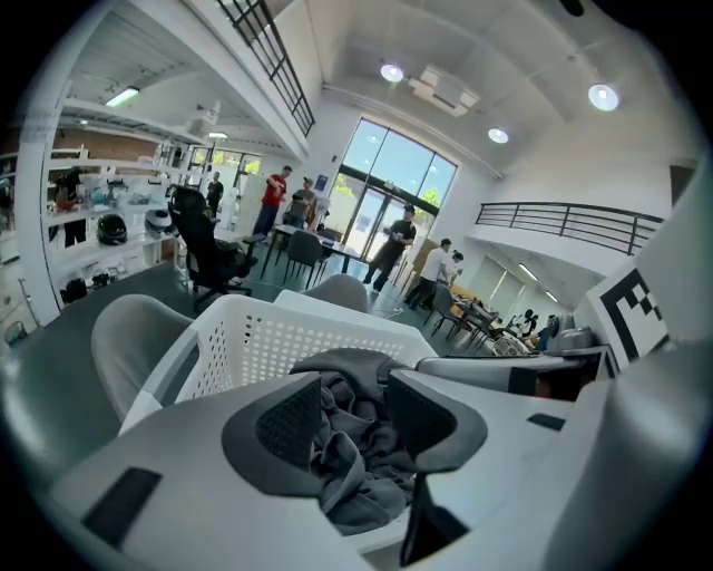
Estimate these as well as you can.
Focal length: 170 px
[request] Check which of the surface at (505, 268) and the surface at (502, 239) is farther from the camera. Tell me briefly.
[reply] The surface at (505, 268) is farther.
[request] More than 0.35 m between the camera and the surface at (282, 366)? Write 1 for yes and 0 for no.
[reply] 0
[request] For my depth test, please say which of the surface at (464, 282) and the surface at (468, 152) is the farther object. Tell me briefly.
[reply] The surface at (464, 282) is further.
[request] Please tell me the depth of the surface at (261, 279) as seen from the camera. Measure in metres. A rough figure will do. Tell me briefly.
[reply] Maybe 2.1 m.
[request] Is the camera more than 1.9 m away from the surface at (449, 212)? Write 1 for yes and 0 for no.
[reply] 1
